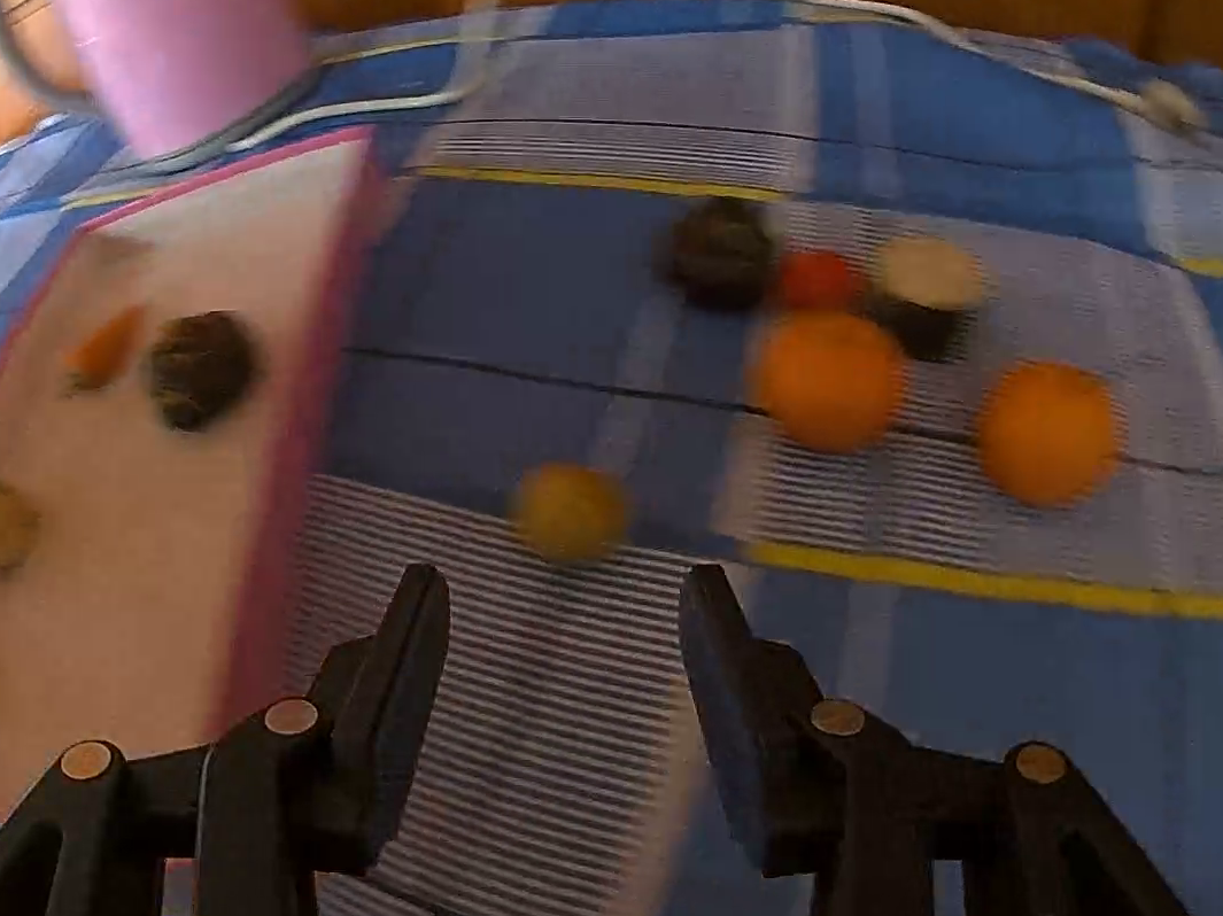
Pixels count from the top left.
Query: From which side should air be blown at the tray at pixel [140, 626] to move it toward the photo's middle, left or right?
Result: left
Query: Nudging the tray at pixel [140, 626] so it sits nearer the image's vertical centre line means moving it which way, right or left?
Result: right
